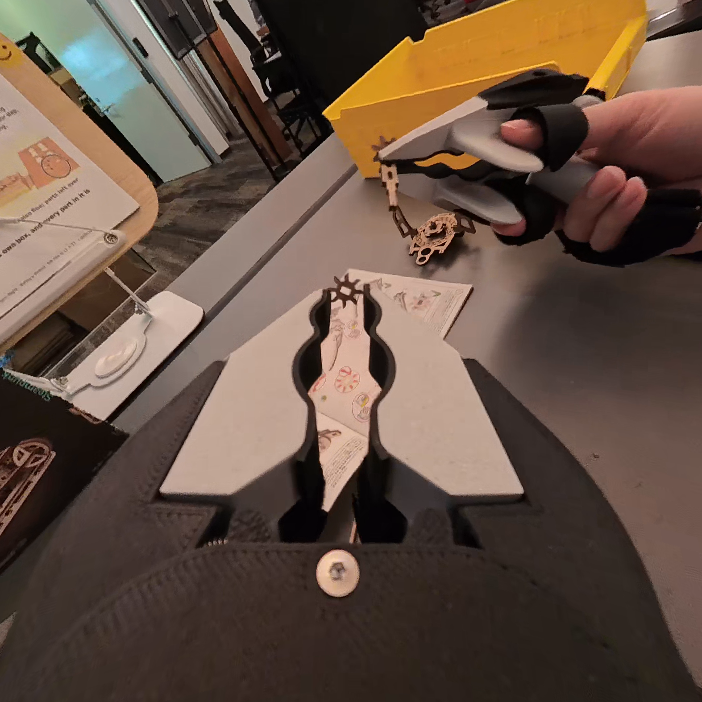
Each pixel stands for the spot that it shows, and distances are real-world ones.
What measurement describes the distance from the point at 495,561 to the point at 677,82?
530 mm

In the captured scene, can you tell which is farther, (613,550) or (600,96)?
(600,96)

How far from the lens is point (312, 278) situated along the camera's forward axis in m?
0.41

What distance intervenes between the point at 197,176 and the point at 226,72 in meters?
1.92

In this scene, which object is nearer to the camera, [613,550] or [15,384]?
[613,550]

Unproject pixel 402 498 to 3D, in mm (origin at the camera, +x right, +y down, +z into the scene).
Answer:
(10, 29, 74)

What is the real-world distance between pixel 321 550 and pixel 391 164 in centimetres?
18.3

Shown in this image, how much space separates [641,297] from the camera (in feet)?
0.78

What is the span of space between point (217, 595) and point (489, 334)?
0.836ft

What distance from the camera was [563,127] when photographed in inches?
6.57

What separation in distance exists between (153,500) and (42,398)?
330mm

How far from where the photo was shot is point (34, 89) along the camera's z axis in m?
0.32

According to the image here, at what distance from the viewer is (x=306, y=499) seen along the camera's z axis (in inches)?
9.29

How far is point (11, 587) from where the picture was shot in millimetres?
320

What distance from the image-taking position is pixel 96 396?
446 mm

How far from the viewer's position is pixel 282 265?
0.46 meters

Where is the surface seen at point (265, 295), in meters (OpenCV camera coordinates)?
(-0.104, -0.070, 0.432)

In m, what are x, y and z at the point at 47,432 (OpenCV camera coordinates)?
(-0.264, 0.069, 0.318)

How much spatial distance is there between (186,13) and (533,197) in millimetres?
2655

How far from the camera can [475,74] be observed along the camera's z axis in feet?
1.58

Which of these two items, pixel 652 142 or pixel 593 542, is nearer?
pixel 593 542

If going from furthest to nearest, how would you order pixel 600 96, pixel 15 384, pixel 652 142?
pixel 15 384, pixel 600 96, pixel 652 142

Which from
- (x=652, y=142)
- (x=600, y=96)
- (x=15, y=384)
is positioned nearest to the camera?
(x=652, y=142)
